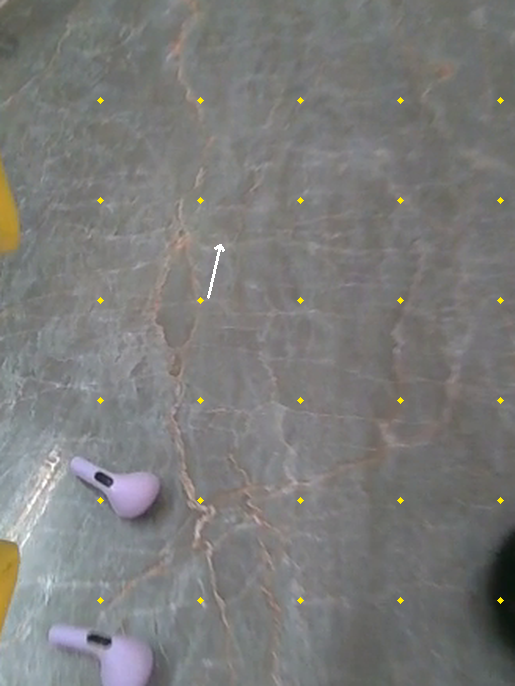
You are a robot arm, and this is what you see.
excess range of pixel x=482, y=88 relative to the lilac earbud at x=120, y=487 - 14.5cm
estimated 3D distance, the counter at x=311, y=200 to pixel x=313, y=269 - 4.2cm
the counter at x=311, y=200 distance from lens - 28.2cm
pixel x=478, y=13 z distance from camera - 37.7cm
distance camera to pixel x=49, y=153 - 31.1cm
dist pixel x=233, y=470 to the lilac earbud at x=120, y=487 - 3.8cm
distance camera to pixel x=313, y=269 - 25.7cm
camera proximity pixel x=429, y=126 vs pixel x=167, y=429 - pixel x=167, y=429
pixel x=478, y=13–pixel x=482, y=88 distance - 7.6cm
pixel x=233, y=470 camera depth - 20.2cm
